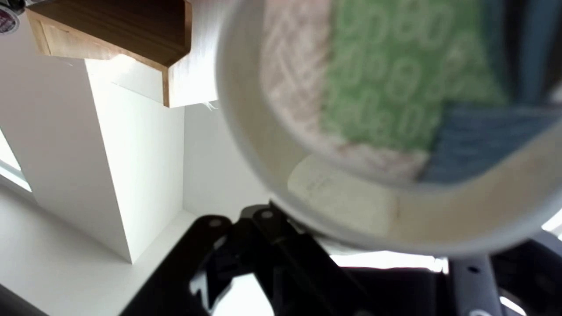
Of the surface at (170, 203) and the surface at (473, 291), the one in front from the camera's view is the surface at (473, 291).
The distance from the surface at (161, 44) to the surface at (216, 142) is 4ft.
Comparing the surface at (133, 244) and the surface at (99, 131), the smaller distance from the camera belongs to the surface at (99, 131).
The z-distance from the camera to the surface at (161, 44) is 1ft.
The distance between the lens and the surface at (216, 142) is 5ft.
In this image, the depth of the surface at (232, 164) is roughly 5ft.
